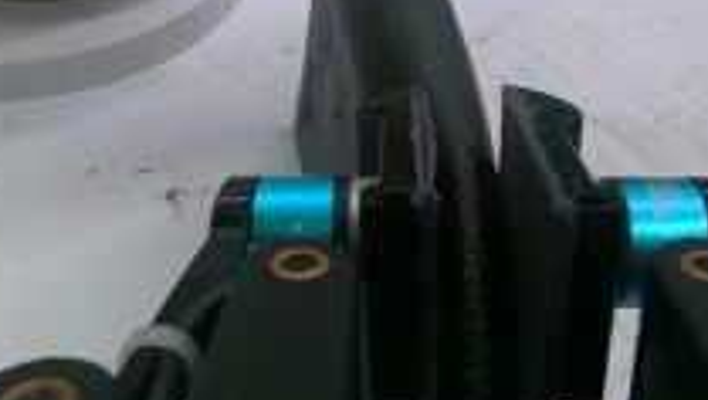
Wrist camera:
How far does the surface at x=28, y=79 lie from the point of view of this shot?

23.2 cm

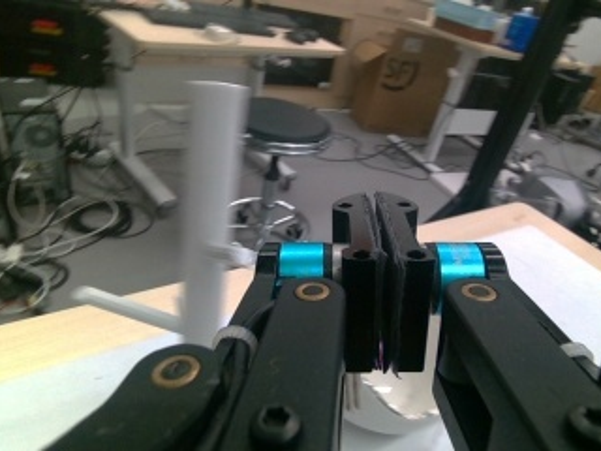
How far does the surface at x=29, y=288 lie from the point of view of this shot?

116.1 cm

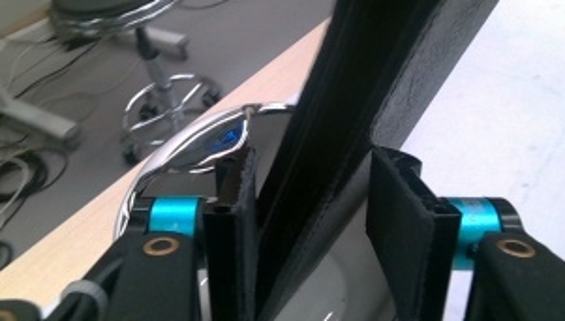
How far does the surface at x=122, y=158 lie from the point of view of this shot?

129.7 cm

